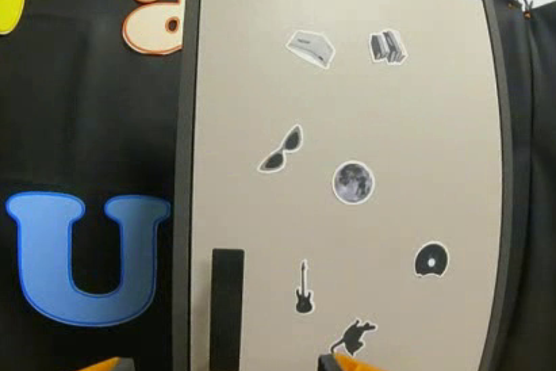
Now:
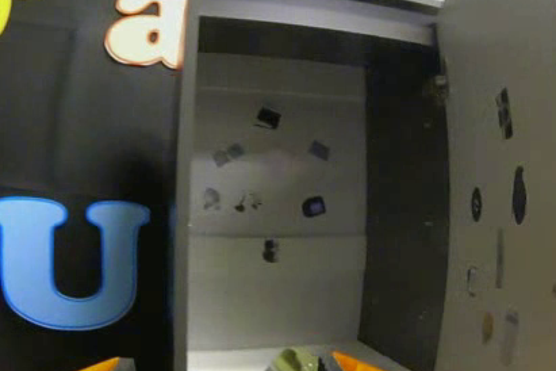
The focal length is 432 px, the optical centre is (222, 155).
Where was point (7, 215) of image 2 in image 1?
[25, 211]
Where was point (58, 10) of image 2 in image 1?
[74, 1]
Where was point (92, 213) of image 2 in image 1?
[110, 207]
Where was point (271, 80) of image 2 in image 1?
hidden
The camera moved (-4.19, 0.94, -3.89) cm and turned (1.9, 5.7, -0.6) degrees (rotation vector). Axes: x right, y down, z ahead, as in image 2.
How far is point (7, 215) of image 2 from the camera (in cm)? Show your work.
In image 1: (25, 211)
Lens distortion: too large to triangulate
Estimated depth: about 83.4 cm
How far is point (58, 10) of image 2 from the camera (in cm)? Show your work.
In image 1: (74, 1)
Lens distortion: too large to triangulate
Estimated depth: about 93.4 cm
